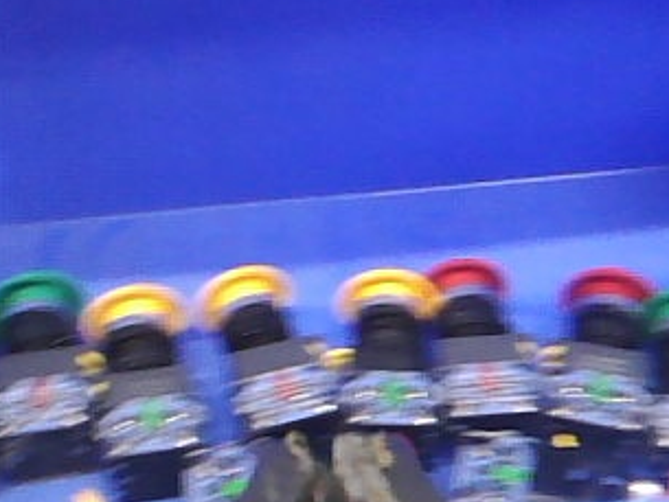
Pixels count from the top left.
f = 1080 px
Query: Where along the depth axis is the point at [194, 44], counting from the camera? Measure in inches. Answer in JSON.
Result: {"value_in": 17.4}
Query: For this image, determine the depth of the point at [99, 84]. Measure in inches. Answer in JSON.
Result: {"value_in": 17.6}
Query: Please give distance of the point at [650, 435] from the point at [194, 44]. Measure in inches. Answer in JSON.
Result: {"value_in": 9.2}
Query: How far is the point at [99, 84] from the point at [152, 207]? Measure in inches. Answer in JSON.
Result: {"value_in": 2.7}
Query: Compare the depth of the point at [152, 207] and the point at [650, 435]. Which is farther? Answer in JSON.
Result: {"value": "point at [152, 207]"}
